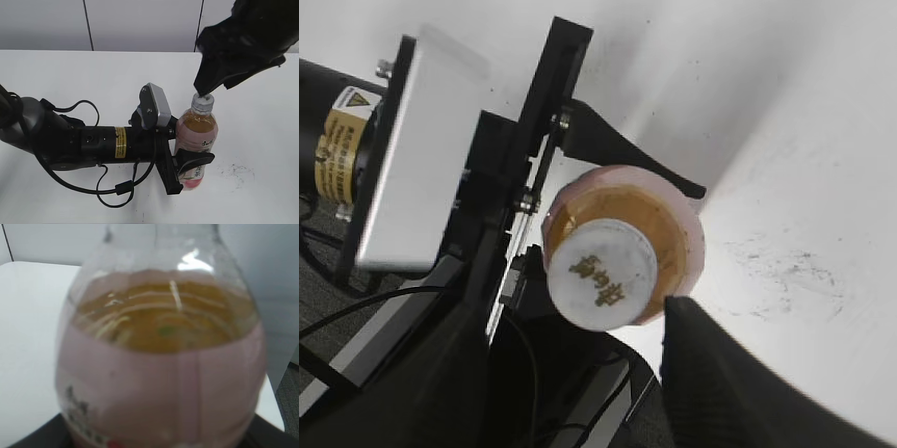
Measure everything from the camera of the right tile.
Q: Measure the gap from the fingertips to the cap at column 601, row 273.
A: 24 millimeters
